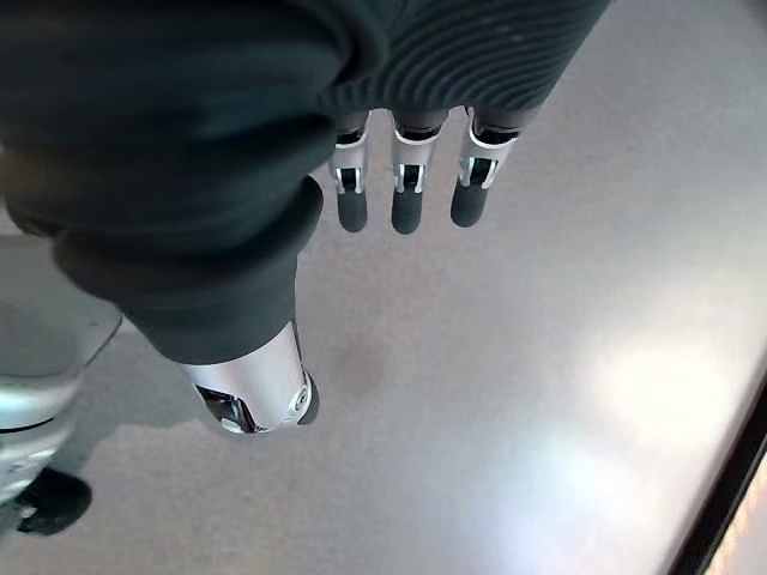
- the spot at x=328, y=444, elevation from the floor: 0 cm
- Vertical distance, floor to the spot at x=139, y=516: 0 cm
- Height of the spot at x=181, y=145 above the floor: 45 cm
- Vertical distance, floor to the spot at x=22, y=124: 44 cm
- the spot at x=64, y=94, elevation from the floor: 45 cm
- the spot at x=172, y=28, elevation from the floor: 46 cm
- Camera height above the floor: 51 cm
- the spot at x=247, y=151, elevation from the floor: 44 cm
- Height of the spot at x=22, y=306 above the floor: 25 cm
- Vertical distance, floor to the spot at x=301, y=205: 43 cm
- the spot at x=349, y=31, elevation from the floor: 45 cm
